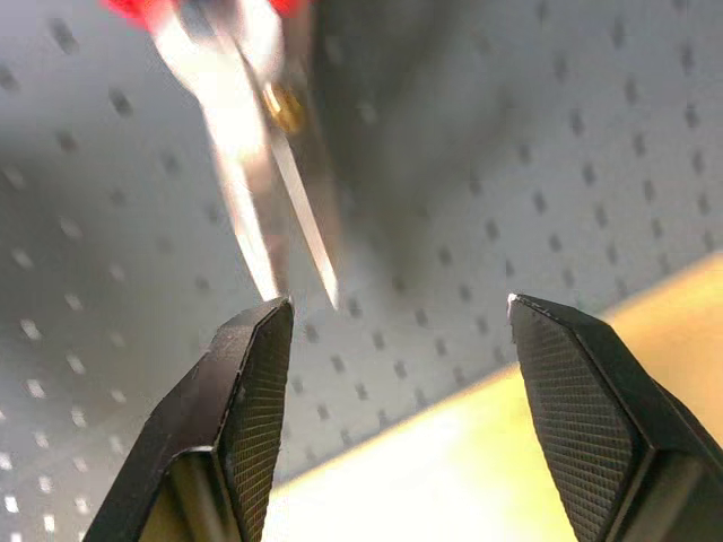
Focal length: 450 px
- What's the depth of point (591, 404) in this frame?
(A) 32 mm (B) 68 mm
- (B) 68 mm
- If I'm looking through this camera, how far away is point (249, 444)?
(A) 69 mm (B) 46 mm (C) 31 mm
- (A) 69 mm
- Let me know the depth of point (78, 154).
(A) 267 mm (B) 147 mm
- (B) 147 mm
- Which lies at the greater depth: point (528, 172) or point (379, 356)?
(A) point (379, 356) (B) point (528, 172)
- (A) point (379, 356)
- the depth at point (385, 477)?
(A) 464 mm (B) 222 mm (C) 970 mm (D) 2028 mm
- (B) 222 mm
